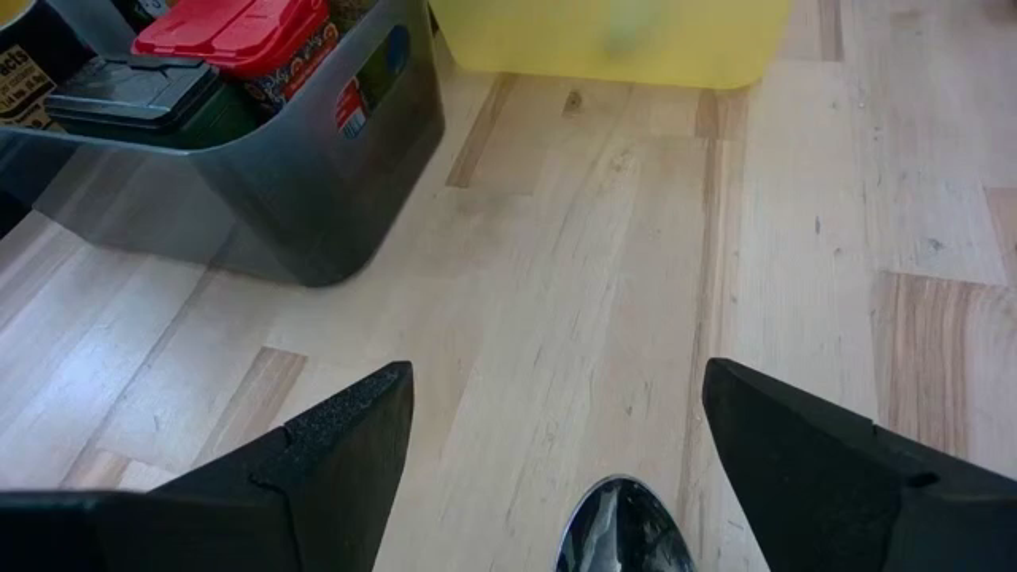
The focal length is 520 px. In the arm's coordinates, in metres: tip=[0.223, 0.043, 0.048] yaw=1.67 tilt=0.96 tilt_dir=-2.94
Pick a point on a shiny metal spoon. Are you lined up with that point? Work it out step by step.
Shiny metal spoon: at (623, 537)
Where the gripper would land, going straight down: (575, 466)
Gap right in the image ≈ 0.012 m
Gap up in the image ≈ -0.024 m
Image right, in the arm's axes = (cos(yaw), sin(yaw)) = (cos(1.67), sin(1.67)) = (-0.099, 0.995)
Image up, in the arm's axes = (-sin(yaw), cos(yaw)) = (-0.995, -0.099)
Move = gap right · image right + gap up · image up = 0.012 · (-0.099, 0.995) + (-0.024) · (-0.995, -0.099) = (0.023, 0.014) m
Target = tip + move = (0.223, 0.043) + (0.023, 0.014) = (0.246, 0.057) m
Length of the move = √(0.023² + 0.014²) = 0.027 m
Lined up (within 0.02 m)? 0.027 ≥ 0.02, so no
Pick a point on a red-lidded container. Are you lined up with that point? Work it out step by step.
Red-lidded container: at (266, 40)
Where the gripper would land, going straight down: (575, 466)
Gap right in the image ≈ -0.092 m
Gap up in the image ≈ 0.120 m
Image right, in the arm's axes = (cos(yaw), sin(yaw)) = (cos(1.67), sin(1.67)) = (-0.099, 0.995)
Image up, in the arm's axes = (-sin(yaw), cos(yaw)) = (-0.995, -0.099)
Move = gap right · image right + gap up · image up = -0.092 · (-0.099, 0.995) + 0.120 · (-0.995, -0.099) = (-0.110, -0.103) m
Target = tip + move = (0.223, 0.043) + (-0.110, -0.103) = (0.113, -0.060) m
Length of the move = √((-0.110)² + (-0.103)²) = 0.151 m
Lined up (within 0.02 m)? 0.151 ≥ 0.02, so no
